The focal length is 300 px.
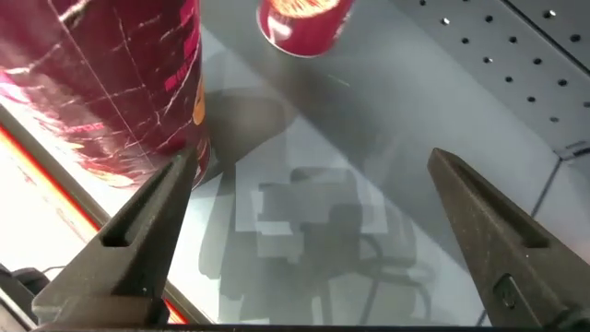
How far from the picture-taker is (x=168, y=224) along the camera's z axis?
0.298 feet

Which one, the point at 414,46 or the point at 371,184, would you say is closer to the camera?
the point at 371,184

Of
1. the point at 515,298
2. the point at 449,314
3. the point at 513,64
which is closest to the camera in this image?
the point at 515,298

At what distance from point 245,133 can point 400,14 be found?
0.190 metres

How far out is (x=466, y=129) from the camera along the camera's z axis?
271 millimetres

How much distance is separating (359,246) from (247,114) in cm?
12.5

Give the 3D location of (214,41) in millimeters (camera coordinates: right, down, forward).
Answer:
(-62, -95, 231)

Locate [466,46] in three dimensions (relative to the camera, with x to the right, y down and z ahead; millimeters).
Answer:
(152, -105, 264)

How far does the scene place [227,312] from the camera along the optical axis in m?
0.193

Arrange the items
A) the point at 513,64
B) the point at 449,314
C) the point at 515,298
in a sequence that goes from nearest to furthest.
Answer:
the point at 515,298, the point at 449,314, the point at 513,64

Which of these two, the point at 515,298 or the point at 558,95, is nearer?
the point at 515,298

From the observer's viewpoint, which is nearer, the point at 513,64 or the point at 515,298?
the point at 515,298

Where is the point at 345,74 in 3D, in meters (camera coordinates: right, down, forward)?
(0.044, -0.079, 0.258)

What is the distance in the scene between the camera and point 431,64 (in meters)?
0.282

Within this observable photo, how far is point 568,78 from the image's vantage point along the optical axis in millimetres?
231

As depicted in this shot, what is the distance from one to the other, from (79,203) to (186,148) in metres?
0.106

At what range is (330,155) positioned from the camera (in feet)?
0.755

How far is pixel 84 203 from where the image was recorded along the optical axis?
180 millimetres

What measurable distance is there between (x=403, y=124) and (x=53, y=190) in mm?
254

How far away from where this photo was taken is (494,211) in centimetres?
8.7

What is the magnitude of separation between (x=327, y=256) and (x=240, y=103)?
12.7cm

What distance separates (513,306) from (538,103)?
9.94 inches

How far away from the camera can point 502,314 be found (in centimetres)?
7.8
